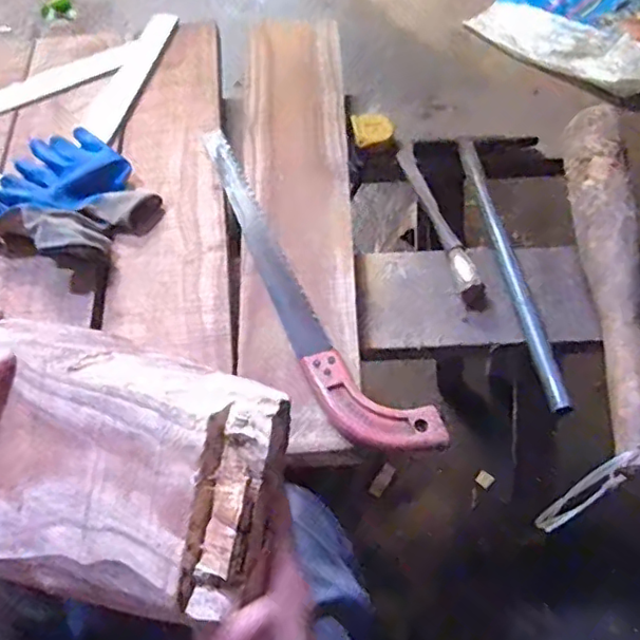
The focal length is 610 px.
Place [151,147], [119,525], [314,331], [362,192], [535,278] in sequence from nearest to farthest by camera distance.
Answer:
1. [119,525]
2. [314,331]
3. [535,278]
4. [151,147]
5. [362,192]

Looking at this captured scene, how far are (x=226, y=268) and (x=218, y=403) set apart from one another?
0.414 m

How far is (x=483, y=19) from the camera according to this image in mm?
1853

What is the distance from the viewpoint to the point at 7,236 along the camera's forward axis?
26.91 inches

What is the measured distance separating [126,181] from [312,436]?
39.6 centimetres

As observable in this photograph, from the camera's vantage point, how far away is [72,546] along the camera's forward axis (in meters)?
0.291

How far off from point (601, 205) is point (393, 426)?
35.2 cm

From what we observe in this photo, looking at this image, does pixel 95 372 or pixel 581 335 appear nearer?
pixel 95 372

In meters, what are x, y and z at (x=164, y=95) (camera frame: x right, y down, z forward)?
(-0.212, -0.305, 0.846)

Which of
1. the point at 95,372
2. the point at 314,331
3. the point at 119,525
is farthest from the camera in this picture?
the point at 314,331

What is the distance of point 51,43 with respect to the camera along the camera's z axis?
0.916 m

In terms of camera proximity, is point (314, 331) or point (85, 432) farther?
point (314, 331)

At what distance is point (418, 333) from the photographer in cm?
65.8

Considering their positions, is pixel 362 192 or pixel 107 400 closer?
pixel 107 400

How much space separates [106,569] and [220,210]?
503 millimetres

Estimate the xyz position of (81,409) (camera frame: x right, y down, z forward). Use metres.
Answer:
(-0.119, 0.045, 0.304)

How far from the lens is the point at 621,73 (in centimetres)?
158.1

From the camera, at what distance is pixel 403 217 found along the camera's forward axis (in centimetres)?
137.6

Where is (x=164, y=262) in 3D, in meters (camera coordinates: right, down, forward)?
(-0.171, -0.063, 0.677)

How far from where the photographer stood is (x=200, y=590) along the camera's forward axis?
0.868 feet

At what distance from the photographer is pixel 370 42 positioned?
1.867 meters

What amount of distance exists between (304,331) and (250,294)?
0.078 m

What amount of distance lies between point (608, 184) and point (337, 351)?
362 mm
